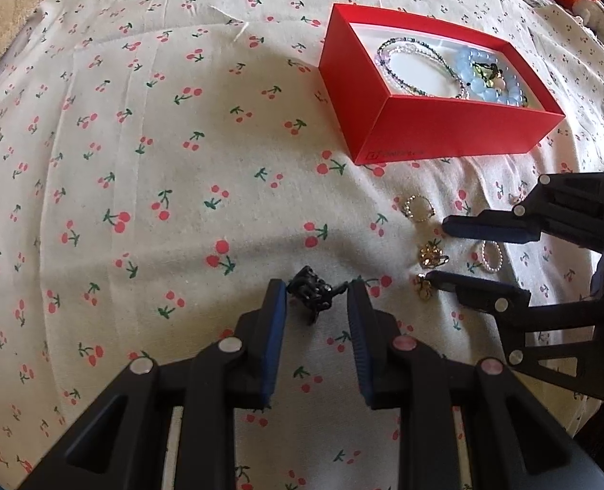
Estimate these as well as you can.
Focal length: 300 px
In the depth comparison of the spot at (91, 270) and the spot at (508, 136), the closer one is the spot at (91, 270).
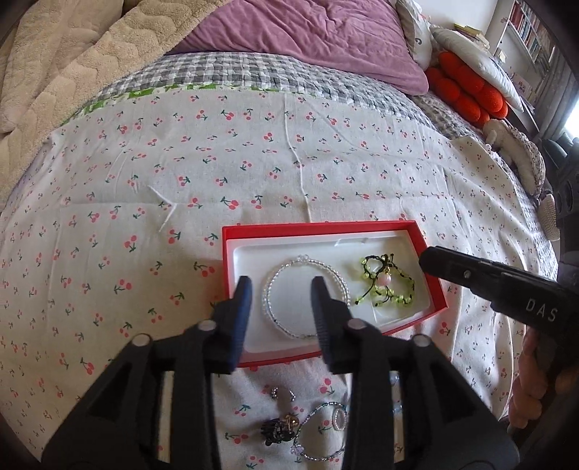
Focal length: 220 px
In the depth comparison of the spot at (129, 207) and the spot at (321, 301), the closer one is the spot at (321, 301).
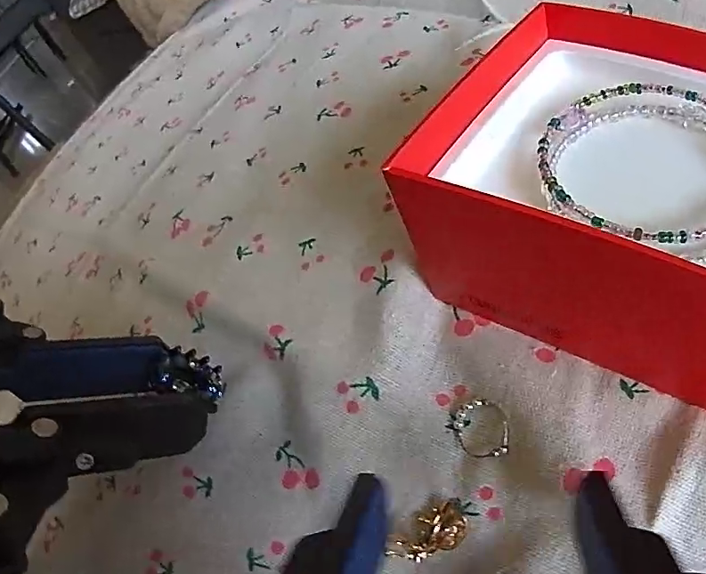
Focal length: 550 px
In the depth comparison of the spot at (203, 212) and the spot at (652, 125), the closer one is the spot at (652, 125).
